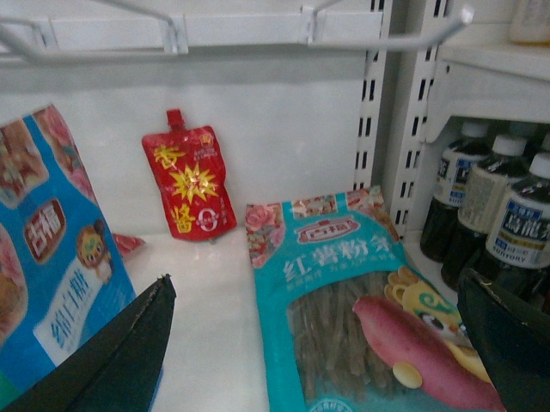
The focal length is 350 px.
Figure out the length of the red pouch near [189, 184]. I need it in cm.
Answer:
Around 17.3cm.
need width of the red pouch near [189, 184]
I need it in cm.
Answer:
Around 9.0cm.
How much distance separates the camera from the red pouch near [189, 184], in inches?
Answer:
Around 17.8in.
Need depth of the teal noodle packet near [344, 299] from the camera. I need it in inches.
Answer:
Around 12.6in.
